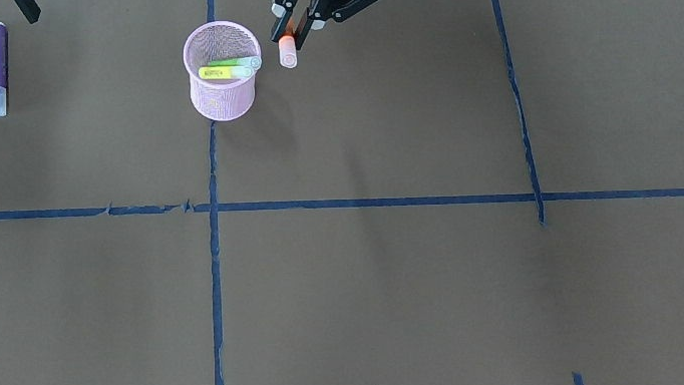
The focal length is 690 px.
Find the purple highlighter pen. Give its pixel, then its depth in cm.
(0, 55), 89.6 cm
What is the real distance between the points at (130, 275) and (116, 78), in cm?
25.5
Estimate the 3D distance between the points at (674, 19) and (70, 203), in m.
0.86
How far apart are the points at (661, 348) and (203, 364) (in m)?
0.52
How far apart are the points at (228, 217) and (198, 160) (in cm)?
8.1
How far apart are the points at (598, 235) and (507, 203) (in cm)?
11.3
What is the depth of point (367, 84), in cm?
91.5
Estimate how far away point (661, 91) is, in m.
0.93
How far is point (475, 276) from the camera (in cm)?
81.3
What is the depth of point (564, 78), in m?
0.93
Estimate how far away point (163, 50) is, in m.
0.92
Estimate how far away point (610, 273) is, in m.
0.82
